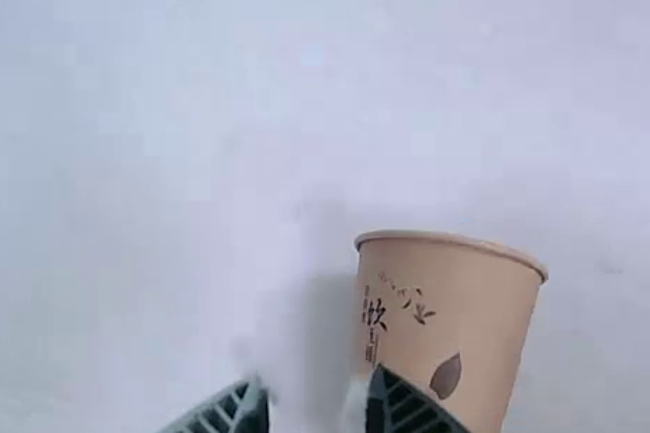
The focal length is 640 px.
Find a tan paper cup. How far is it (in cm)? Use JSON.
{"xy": [446, 300], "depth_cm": 20.3}
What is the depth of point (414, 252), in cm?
20.6
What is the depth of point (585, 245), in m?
0.280
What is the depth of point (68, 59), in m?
0.315
